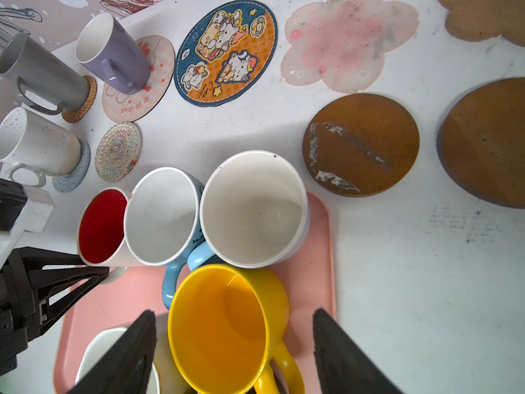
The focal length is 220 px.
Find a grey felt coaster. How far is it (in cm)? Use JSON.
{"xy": [65, 182], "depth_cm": 43.0}
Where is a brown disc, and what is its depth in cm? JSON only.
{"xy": [360, 140], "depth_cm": 23.5}
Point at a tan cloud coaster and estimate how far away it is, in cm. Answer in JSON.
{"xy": [478, 19], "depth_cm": 22.3}
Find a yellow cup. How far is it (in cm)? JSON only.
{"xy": [229, 312], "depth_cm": 24.5}
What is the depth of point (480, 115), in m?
0.201
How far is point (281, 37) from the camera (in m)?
0.319
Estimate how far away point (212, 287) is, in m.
0.221
